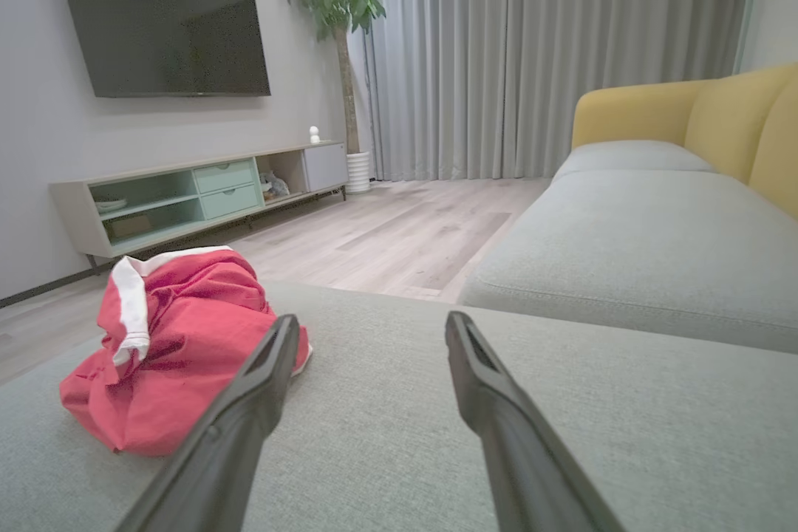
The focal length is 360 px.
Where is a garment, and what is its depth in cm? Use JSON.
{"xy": [182, 340], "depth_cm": 28.1}
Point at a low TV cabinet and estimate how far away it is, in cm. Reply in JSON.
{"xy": [204, 193], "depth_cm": 203.3}
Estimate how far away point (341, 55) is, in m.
3.00
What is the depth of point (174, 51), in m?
2.00
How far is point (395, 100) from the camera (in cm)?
358.8
